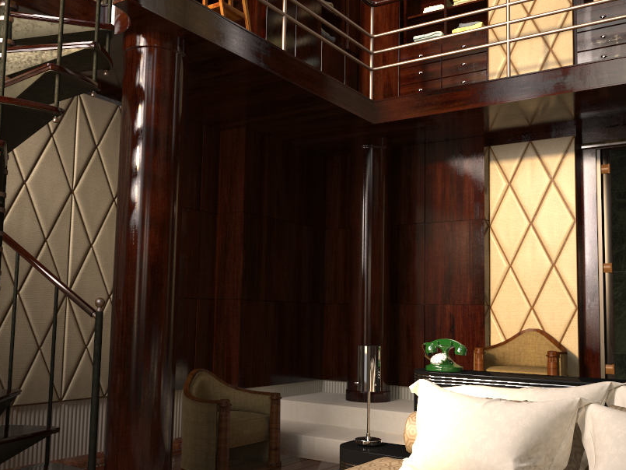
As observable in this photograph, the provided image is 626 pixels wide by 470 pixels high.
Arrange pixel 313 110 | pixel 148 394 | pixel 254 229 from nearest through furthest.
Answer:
pixel 148 394
pixel 313 110
pixel 254 229

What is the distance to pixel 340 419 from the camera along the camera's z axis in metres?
4.66

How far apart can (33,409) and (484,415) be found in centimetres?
266

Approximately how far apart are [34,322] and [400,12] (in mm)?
3764

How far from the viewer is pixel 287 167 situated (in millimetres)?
5265

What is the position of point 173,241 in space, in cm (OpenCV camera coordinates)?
(-66, 3, 326)

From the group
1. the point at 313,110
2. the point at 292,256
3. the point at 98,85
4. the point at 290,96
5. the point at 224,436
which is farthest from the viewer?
the point at 292,256

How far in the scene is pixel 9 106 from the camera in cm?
262

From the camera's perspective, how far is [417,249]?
5.19 metres

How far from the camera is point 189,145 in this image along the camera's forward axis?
4.73 m

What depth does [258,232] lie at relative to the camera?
493cm

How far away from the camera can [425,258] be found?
5144 millimetres

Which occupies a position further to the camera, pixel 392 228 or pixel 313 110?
pixel 392 228

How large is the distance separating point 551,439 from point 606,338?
307 centimetres

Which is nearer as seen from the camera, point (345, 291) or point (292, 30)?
point (292, 30)

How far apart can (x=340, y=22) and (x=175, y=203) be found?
123 inches

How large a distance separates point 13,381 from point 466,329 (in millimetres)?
2979

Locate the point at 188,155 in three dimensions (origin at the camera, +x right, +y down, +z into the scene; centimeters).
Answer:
(-85, -54, 472)

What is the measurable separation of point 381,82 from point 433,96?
1225mm

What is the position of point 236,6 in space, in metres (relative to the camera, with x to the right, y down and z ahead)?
(-0.54, -1.62, 4.92)

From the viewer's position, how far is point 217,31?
3.45 metres

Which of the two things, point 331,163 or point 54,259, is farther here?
point 331,163

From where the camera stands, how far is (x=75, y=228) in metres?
3.93
